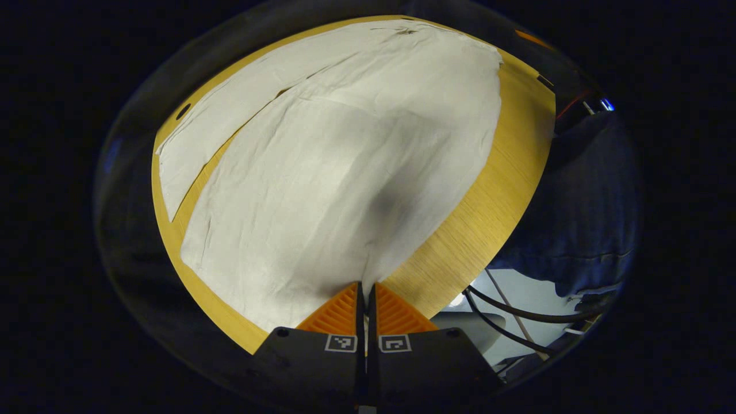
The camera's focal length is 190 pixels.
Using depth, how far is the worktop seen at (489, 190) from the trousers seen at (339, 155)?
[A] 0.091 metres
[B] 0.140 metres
[B] 0.140 metres
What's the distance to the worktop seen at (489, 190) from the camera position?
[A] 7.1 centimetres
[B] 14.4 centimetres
[B] 14.4 centimetres
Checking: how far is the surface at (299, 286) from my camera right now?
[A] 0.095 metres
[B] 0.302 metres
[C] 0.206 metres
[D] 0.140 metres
[D] 0.140 metres
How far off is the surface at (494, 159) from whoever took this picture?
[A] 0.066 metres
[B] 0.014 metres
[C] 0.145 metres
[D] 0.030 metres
[C] 0.145 metres
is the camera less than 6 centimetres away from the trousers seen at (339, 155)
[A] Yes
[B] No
[B] No
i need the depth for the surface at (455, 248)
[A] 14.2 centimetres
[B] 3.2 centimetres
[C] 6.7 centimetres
[A] 14.2 centimetres
